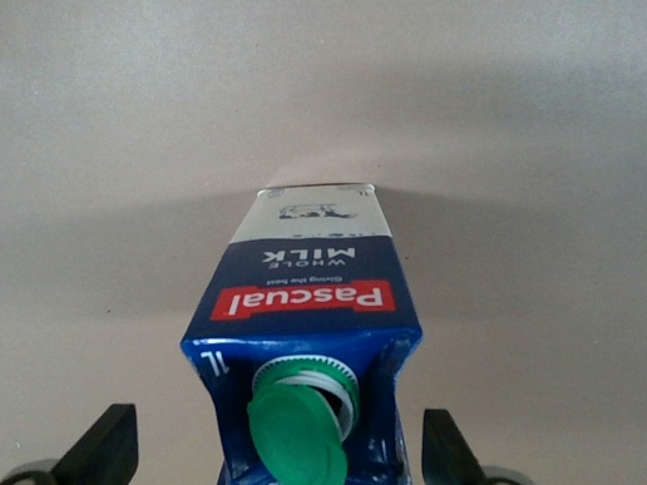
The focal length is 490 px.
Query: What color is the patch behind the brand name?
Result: Red
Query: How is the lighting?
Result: The lighting is dim and soft, with faint shadows on both sides of the carton.
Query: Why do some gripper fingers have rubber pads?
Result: Rubber pads add friction, so the gripper can hold things securely without squeezing as hard.
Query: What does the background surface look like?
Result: A plain, greyish-beige surface
Query: Pixel (438, 207) from the carton near (307, 301), distance (centimetres)?
Result: about 19.1 cm
